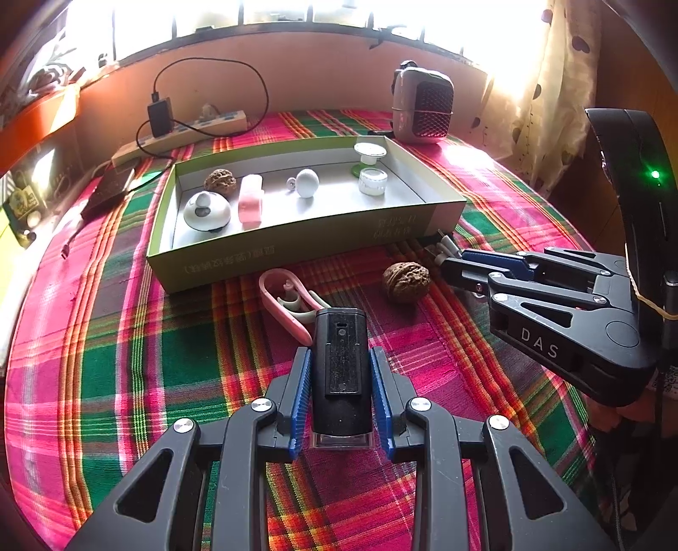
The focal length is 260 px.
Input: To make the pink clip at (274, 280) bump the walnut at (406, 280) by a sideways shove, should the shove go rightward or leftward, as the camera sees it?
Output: rightward
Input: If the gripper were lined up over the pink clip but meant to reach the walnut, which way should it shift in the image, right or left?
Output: right
